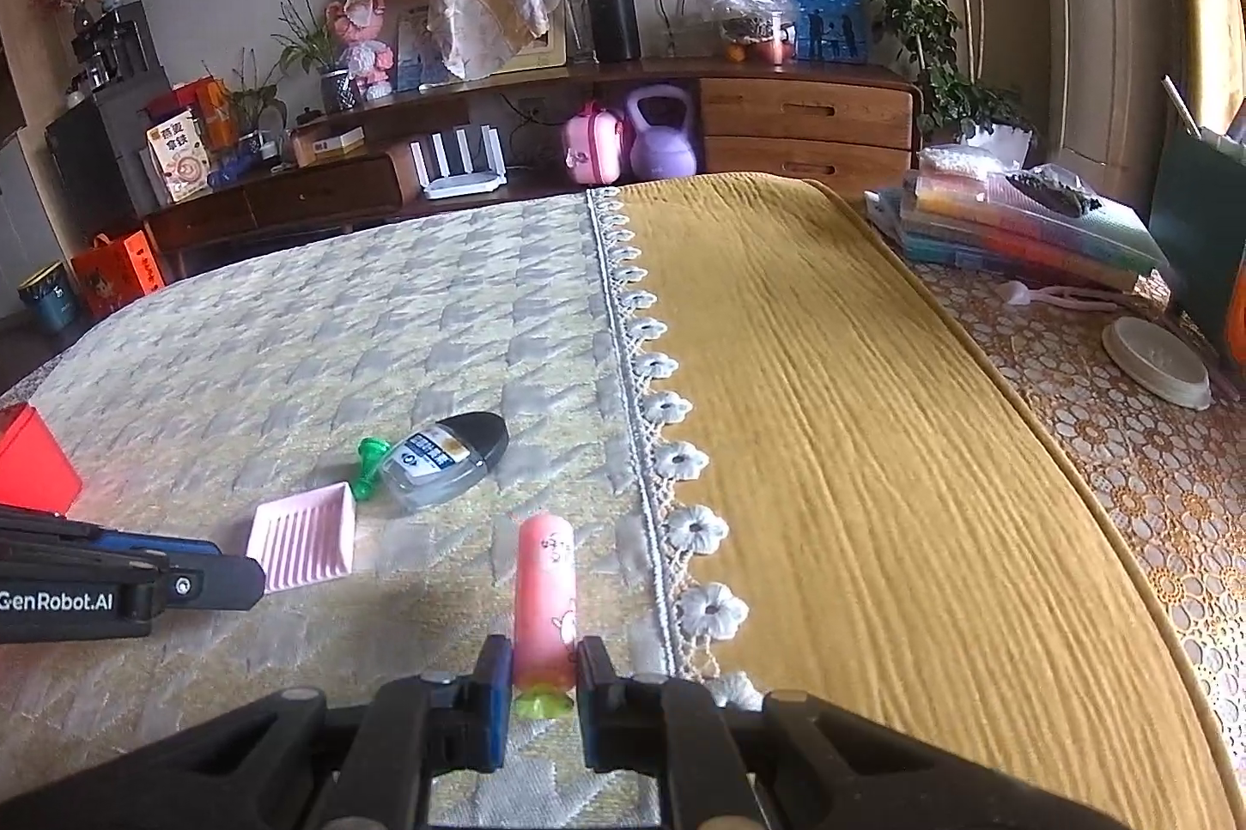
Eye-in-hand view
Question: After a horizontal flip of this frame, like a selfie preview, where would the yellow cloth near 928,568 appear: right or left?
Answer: Left.

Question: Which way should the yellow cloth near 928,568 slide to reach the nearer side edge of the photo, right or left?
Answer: Right.

